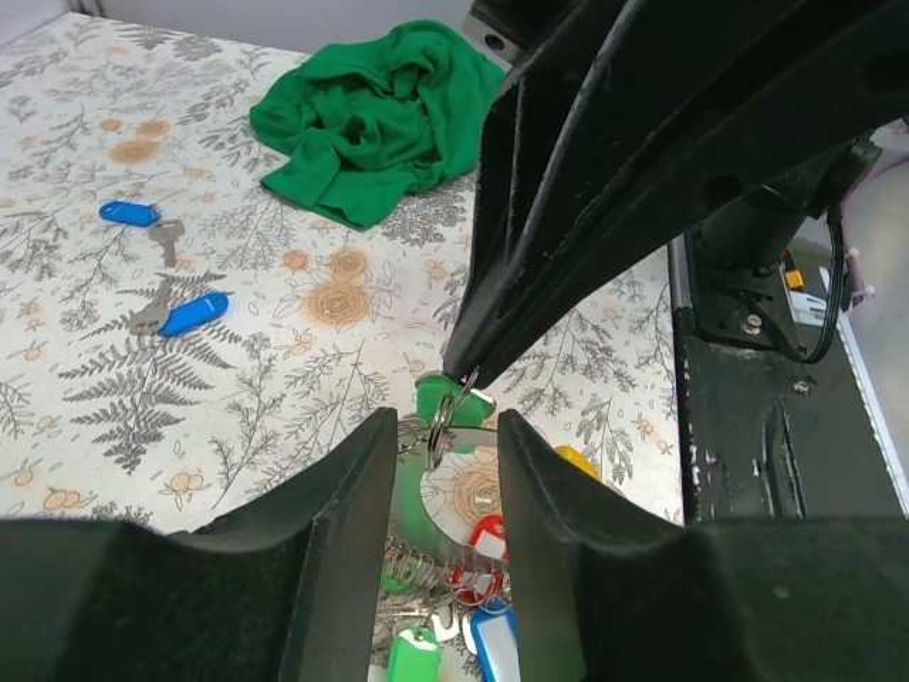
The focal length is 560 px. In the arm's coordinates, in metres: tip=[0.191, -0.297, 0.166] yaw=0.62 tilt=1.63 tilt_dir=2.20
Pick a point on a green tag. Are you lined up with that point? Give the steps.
Green tag: at (458, 405)
Where the gripper would land if lowered vertically: (441, 441)
Gap right in the image ≈ 0.004 m
Gap up in the image ≈ 0.007 m
Image right, in the arm's axes = (cos(yaw), sin(yaw)) = (cos(0.62), sin(0.62)) = (0.814, 0.581)
Image up, in the arm's axes = (-sin(yaw), cos(yaw)) = (-0.581, 0.814)
Move = gap right × image right + gap up × image up = 0.004 × (0.814, 0.581) + 0.007 × (-0.581, 0.814) = (-0.001, 0.008) m
Target = tip + move = (0.191, -0.297) + (-0.001, 0.008) = (0.190, -0.289) m
Length of the move = √((-0.001)² + 0.008²) = 0.008 m
Lined up (within 0.02 m)? 0.008 < 0.02, so yes
